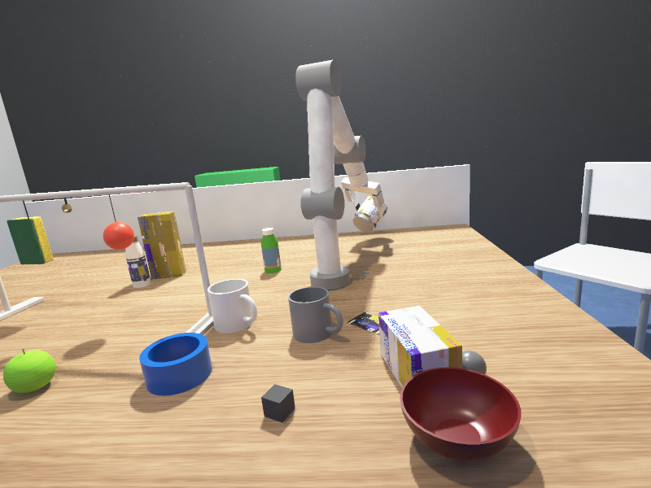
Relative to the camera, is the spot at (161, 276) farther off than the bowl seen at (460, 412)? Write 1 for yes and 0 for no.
1
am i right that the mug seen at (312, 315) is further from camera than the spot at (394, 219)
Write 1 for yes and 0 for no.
0
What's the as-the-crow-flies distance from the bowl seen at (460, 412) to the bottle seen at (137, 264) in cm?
About 87.1 centimetres, straight-line.
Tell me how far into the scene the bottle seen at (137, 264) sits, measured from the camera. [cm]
Estimated at 100.4 centimetres.
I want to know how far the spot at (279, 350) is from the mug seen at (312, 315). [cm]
My estimate is 8.3 centimetres.
